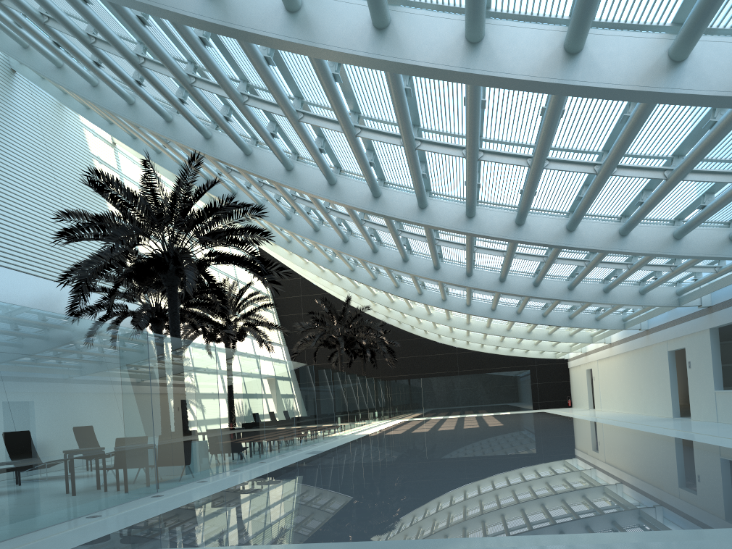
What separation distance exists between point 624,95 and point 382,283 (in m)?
18.9

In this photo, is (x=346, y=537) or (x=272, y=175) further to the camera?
(x=272, y=175)

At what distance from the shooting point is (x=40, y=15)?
37.4ft

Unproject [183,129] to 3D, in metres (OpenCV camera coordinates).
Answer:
(-3.83, -2.99, 14.05)

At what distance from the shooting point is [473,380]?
40.9 metres

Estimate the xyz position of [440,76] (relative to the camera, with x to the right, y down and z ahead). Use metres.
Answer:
(0.76, -1.98, 6.92)

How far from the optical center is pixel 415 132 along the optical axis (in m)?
10.1

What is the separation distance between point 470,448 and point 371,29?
10468 mm

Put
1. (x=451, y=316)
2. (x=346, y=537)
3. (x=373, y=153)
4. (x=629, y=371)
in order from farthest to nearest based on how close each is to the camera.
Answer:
(x=451, y=316), (x=629, y=371), (x=373, y=153), (x=346, y=537)

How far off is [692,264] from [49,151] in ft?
66.6

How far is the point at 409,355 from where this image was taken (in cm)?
4320

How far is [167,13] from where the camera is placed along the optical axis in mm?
7460

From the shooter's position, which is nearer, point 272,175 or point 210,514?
point 210,514

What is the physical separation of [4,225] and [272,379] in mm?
9018

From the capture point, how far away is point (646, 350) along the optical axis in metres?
23.8

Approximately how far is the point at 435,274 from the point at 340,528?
13.1m

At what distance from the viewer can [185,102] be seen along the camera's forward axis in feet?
41.3

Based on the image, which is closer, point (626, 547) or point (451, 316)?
point (626, 547)

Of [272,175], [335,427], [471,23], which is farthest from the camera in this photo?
[335,427]

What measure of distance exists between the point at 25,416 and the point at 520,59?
661 centimetres

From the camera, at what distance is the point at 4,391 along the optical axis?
692 cm

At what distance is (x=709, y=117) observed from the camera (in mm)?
8216

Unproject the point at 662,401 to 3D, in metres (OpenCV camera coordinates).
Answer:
(10.45, 4.43, 21.83)
